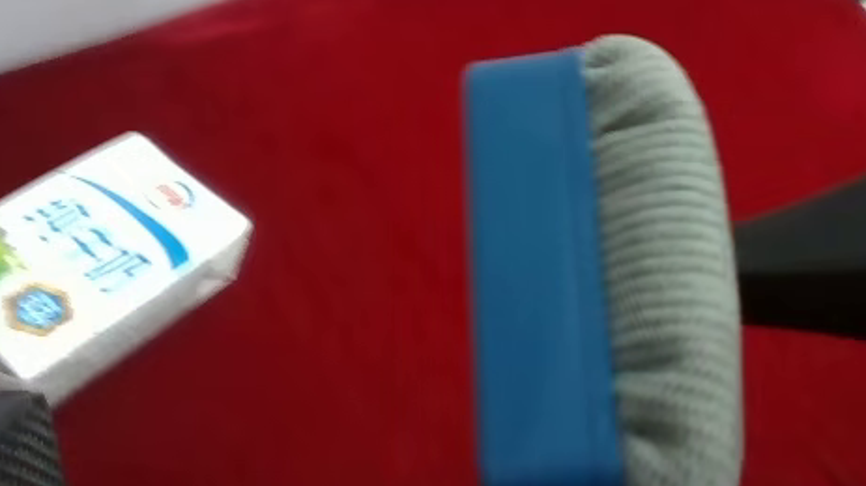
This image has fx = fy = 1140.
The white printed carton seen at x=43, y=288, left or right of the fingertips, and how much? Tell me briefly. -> It comes to 16.2 cm to the left.
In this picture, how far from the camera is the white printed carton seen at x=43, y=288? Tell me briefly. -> 40.6 cm.
